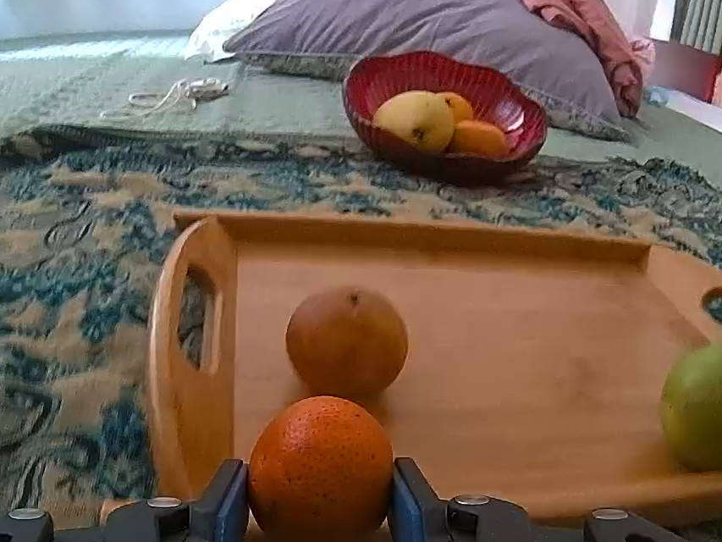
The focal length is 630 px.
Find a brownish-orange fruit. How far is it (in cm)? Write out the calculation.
Position in the image: (346, 334)
Edge pixels: (286, 335), (407, 348)
Apparent size = sqrt((407 - 286)**2 + (348 - 335)**2) = 122 px
Real size ~ 5.1 cm
Depth = focal length * real size / apparent size = 630 * 5.1 / 122 = 26.3 cm
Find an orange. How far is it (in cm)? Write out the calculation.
Position in the image: (322, 457)
Edge pixels: (249, 472), (391, 472)
Apparent size = 391 - 249 = 142 px
Real size ~ 3.1 cm
Depth = focal length * real size / apparent size = 630 * 3.1 / 142 = 13.8 cm
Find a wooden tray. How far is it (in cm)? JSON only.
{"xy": [543, 339], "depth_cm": 34.1}
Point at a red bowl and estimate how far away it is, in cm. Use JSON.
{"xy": [383, 74], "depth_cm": 66.7}
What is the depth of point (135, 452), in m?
0.244
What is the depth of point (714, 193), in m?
0.650
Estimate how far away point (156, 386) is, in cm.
23.4
